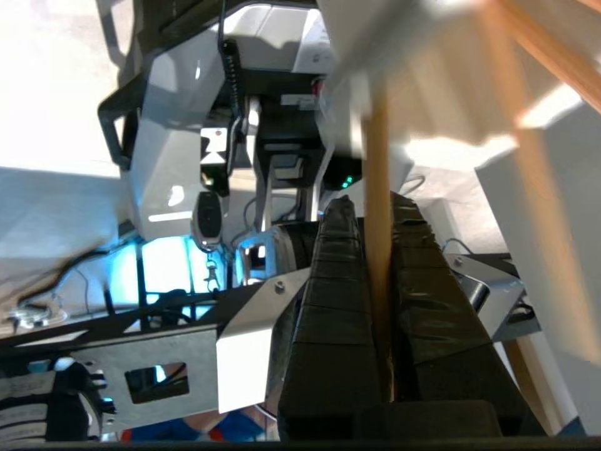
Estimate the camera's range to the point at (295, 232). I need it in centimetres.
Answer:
~51.1 cm
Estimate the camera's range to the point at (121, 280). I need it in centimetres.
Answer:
~163.8 cm
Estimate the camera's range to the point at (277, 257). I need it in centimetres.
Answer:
~52.2 cm
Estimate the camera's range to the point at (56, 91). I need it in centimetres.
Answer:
~82.0 cm
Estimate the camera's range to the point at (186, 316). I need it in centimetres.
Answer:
~37.8 cm
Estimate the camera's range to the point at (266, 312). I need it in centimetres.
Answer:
~39.0 cm
